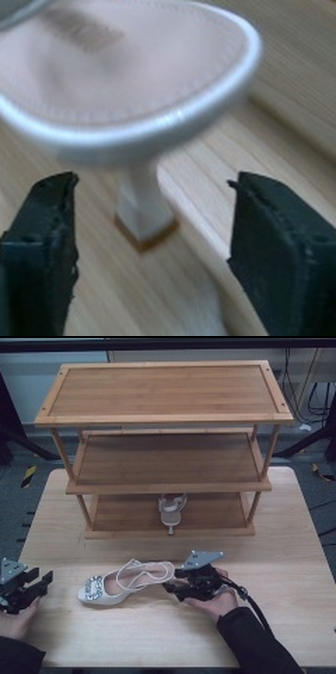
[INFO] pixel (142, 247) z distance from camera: 5 inches
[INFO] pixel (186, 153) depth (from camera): 6 inches
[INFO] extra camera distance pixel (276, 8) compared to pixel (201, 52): 5 inches
